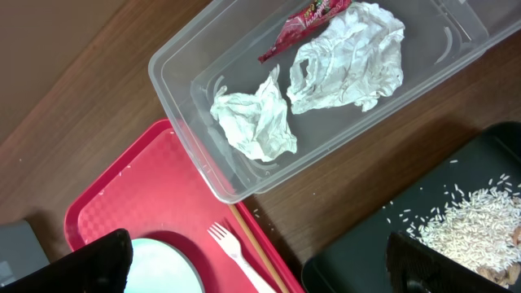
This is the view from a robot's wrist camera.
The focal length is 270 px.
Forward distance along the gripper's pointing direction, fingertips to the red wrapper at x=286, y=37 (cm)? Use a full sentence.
In the gripper's forward direction, the gap from the tips to the red wrapper at x=286, y=37 measures 27.6 cm.
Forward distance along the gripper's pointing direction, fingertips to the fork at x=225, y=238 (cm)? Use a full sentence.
In the gripper's forward direction, the gap from the tips to the fork at x=225, y=238 measures 20.4 cm.
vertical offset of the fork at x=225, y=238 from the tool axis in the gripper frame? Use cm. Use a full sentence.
In gripper coordinates, the vertical correction needed to align with the fork at x=225, y=238 is 19.6 cm down.
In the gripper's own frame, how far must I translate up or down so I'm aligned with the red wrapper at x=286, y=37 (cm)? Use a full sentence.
The up/down offset of the red wrapper at x=286, y=37 from the tool axis, in the tool frame, is 5.7 cm up.
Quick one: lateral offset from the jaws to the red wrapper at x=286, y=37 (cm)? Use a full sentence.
The arm's lateral step to align the jaws with the red wrapper at x=286, y=37 is 3.3 cm right.
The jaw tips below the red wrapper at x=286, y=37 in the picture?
Yes.
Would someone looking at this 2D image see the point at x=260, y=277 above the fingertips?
No.
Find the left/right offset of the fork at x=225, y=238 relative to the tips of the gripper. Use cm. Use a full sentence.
The off-center distance of the fork at x=225, y=238 from the gripper centerline is 4.7 cm left.
